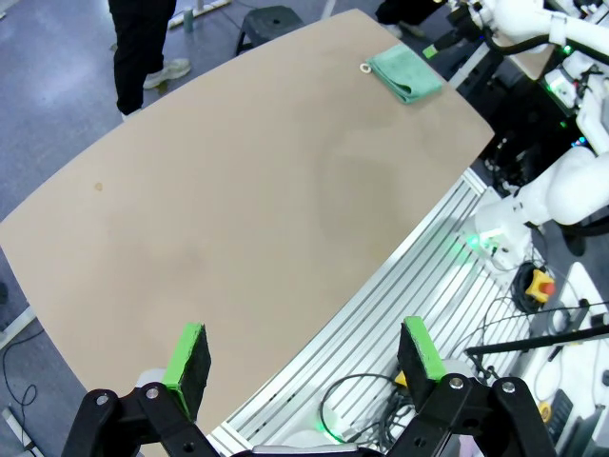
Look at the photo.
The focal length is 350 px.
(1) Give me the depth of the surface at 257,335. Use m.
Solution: 0.595 metres
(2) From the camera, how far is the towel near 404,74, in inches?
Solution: 33.5 inches
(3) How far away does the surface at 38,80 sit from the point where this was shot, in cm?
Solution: 155.4 centimetres
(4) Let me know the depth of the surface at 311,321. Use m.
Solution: 0.623 metres
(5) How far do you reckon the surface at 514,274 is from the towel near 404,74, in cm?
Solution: 67.5 centimetres
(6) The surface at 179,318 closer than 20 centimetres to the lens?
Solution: No
